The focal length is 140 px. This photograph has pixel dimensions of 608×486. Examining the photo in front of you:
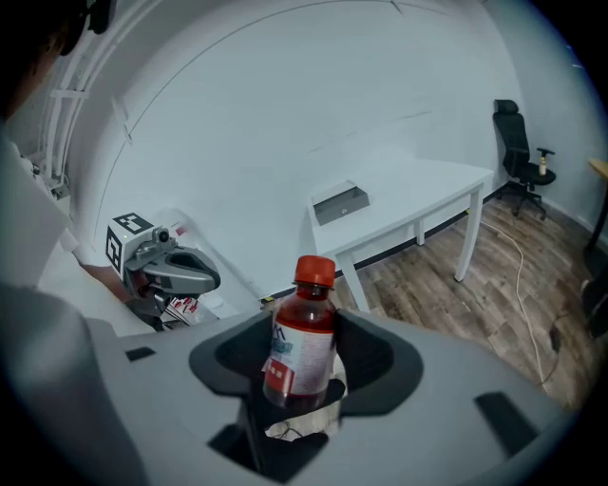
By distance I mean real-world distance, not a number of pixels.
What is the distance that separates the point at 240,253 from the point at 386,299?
1.18 m

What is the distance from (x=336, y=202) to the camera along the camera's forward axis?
2.247 feet

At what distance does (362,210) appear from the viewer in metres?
0.56

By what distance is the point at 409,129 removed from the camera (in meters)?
0.70

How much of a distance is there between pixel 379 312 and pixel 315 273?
1023 millimetres

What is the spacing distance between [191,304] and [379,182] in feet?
5.62

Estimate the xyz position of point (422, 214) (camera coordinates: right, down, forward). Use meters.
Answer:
(0.388, -0.087, 0.389)

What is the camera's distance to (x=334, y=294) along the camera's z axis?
3.791ft

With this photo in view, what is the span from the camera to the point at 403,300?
83.6 centimetres

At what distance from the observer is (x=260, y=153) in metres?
0.79

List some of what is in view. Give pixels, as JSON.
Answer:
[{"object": "box", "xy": [341, 202]}]

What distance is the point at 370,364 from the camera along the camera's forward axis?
64 mm

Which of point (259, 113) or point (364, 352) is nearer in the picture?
point (364, 352)

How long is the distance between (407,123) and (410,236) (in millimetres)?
905

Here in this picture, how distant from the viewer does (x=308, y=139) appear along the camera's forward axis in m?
0.76

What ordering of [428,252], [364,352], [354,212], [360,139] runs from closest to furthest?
1. [364,352]
2. [354,212]
3. [360,139]
4. [428,252]

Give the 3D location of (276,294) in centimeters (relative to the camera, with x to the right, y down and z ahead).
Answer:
(-27.0, 53.4, 137.7)

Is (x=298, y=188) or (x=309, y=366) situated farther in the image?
(x=298, y=188)
